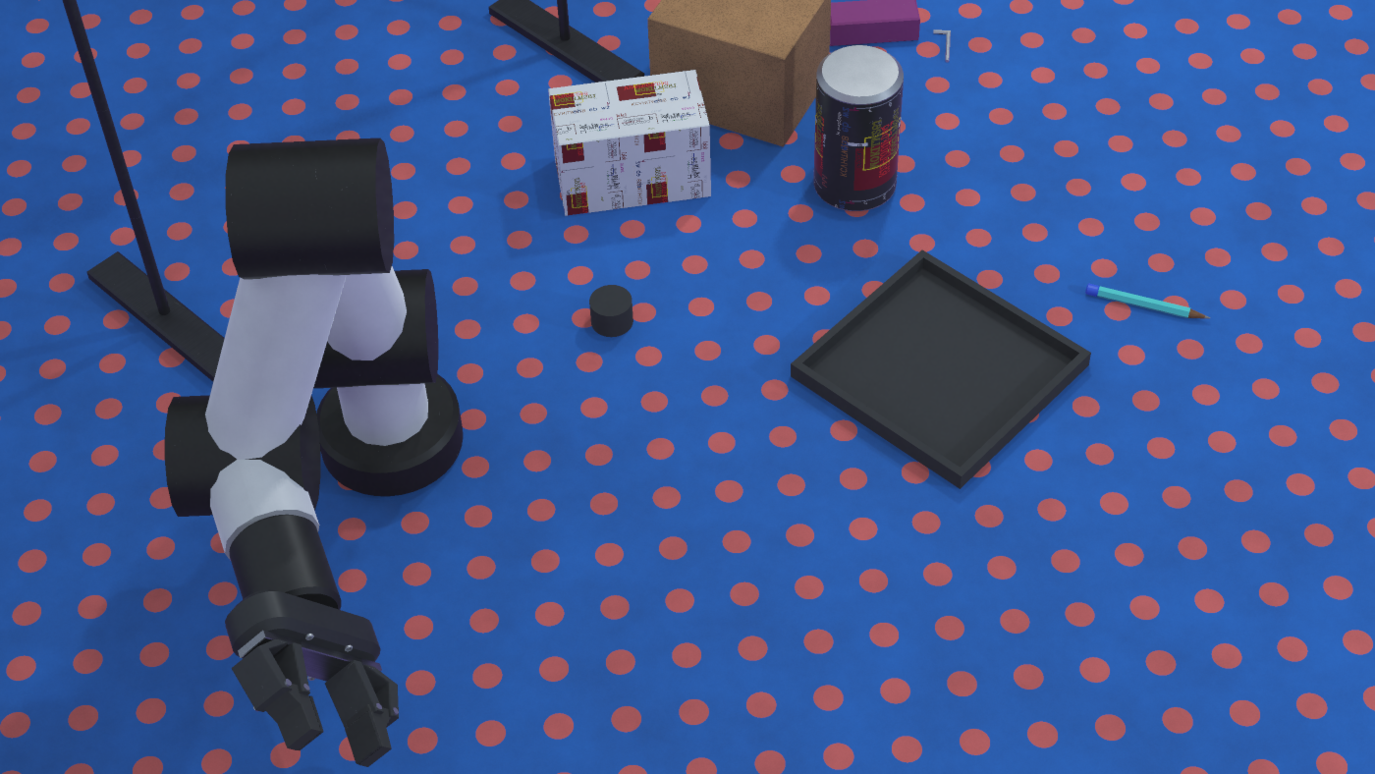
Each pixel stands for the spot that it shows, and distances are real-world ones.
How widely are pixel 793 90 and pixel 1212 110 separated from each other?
350 mm

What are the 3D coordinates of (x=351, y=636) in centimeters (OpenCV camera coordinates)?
(-20.5, 15.2, 134.1)

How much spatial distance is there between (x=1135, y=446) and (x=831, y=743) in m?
0.334

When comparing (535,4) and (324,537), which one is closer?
(324,537)

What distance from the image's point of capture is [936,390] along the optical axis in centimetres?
161.7

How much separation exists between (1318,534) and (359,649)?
667 millimetres

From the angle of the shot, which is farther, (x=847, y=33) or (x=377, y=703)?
(x=847, y=33)

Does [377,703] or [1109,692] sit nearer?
[377,703]

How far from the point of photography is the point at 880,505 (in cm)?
155.4

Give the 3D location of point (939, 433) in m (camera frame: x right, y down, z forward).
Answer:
(0.182, 0.034, 1.591)

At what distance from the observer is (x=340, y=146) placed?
1262 millimetres

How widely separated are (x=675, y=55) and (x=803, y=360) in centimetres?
30.4

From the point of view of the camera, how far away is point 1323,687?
4.753 feet

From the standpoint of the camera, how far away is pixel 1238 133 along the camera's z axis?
1.789m

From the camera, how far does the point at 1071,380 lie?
5.316 ft

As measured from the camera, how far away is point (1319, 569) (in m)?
1.510

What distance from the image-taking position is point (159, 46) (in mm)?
1891
